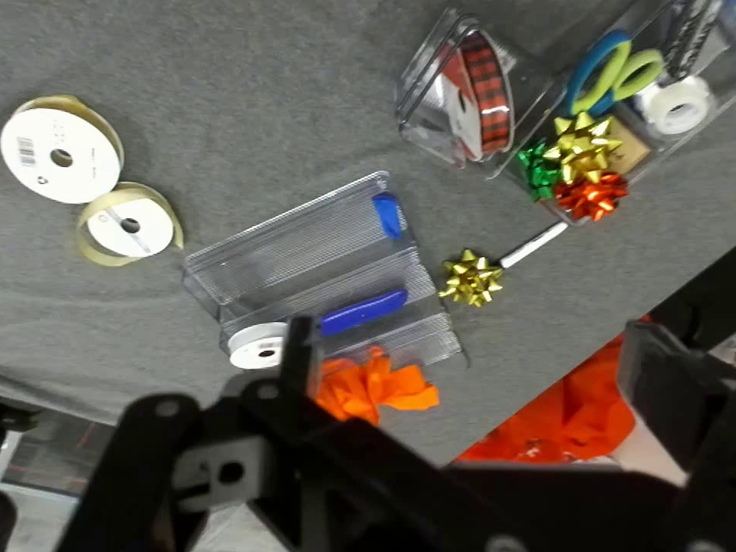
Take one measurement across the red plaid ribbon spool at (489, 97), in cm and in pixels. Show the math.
Real size ≈ 8.9 cm
Edges: (476, 32), (501, 150)
Apparent size = √((501 − 476)² + (150 − 32)²) = 121 px
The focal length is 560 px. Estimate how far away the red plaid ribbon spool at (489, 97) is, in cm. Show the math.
Depth = focal length × real size ÷ apparent size = 560 × 8.9 ÷ 121 = 41.2 cm
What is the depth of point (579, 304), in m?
0.765
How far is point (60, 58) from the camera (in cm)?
47.9
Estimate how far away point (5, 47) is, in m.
0.467
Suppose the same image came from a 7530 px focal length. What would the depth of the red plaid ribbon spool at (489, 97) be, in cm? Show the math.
Depth = focal length × real size ÷ apparent size = 7530 × 8.9 ÷ 121 = 553.9 cm
